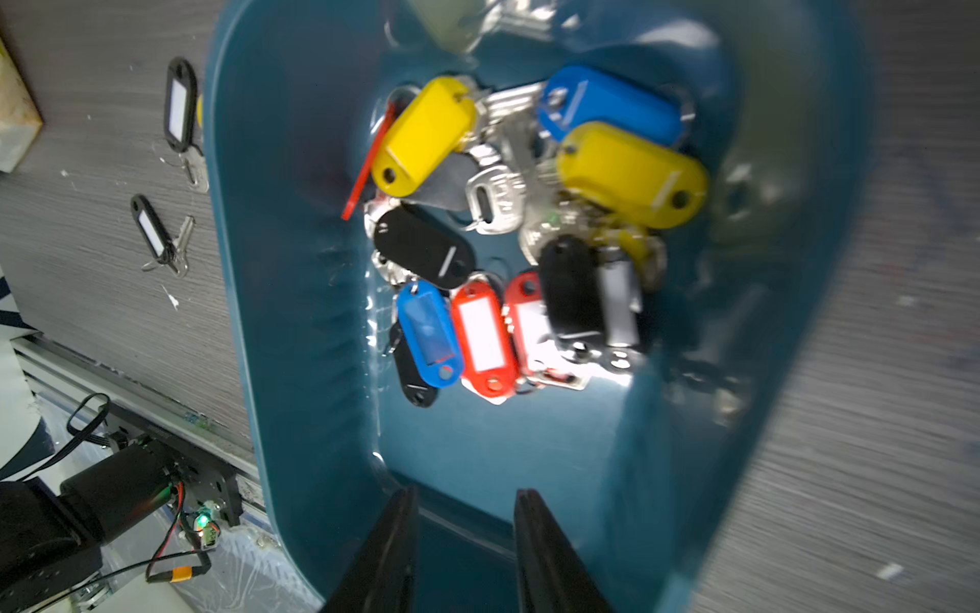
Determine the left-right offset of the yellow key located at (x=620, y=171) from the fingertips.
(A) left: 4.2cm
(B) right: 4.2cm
B
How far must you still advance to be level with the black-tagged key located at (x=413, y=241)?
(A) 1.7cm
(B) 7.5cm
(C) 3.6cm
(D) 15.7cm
B
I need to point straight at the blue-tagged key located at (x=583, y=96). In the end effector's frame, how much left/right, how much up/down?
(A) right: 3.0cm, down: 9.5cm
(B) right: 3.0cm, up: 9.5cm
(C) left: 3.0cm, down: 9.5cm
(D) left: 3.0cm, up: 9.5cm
B
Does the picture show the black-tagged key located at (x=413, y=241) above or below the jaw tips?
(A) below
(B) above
B
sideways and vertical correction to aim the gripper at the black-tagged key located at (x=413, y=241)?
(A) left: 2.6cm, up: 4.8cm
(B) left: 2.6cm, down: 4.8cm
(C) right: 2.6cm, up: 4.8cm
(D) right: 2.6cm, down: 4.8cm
A
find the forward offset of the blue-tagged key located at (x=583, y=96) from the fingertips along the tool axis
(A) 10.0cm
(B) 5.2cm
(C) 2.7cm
B
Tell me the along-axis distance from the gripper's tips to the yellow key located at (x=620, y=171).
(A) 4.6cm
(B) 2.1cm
A
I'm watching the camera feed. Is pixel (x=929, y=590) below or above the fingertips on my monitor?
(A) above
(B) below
B
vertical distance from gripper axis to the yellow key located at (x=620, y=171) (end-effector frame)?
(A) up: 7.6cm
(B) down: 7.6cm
A
